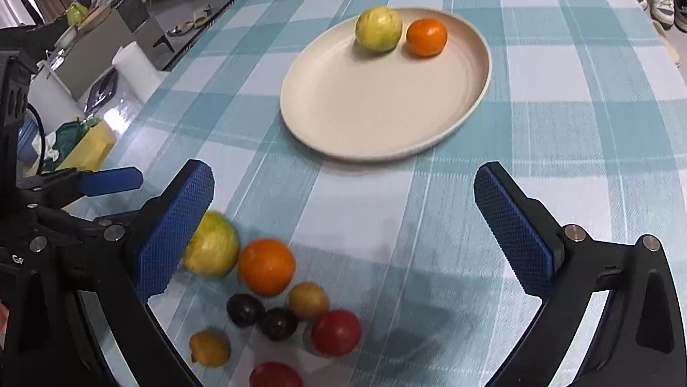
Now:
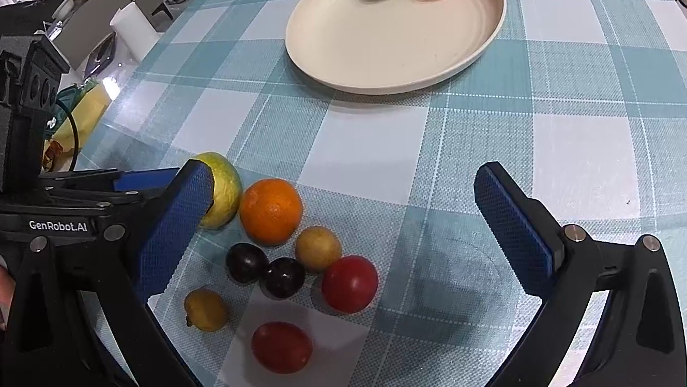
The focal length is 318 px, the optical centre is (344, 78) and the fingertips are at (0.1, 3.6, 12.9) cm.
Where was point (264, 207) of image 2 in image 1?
[261, 263]
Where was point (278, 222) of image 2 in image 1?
[273, 275]
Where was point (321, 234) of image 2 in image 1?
[311, 288]
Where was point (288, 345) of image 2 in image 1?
[282, 381]
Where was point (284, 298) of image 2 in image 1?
[278, 341]
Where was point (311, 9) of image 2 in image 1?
[305, 68]
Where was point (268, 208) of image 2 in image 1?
[265, 263]
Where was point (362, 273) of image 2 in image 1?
[347, 324]
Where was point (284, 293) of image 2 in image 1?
[278, 337]
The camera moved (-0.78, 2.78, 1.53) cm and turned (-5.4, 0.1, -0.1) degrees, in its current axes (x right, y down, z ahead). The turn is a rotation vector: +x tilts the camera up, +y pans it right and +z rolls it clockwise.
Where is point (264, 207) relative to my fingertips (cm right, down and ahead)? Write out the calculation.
Match in image 1: (261, 263)
Lens distortion: too large to triangulate
Depth by eye: about 16.5 cm
Right of the camera: about -4.5 cm
Down from the camera: about 7.3 cm
Offset = (right, down, depth) - fingertips = (-4.5, 7.3, 16.5) - (0.1, 3.6, 12.9) = (-4.6, 3.7, 3.6) cm
Is that point where the fingertips would close? no
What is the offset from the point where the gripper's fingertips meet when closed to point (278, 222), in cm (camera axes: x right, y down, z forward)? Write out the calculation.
Match in image 1: (273, 275)
Lens distortion: too large to triangulate
Depth by eye: about 16.3 cm
Right of the camera: about -3.7 cm
Down from the camera: about 8.1 cm
Offset = (right, down, depth) - fingertips = (-3.7, 8.1, 16.3) - (0.1, 3.6, 12.9) = (-3.8, 4.5, 3.4) cm
Is that point where the fingertips would close? no
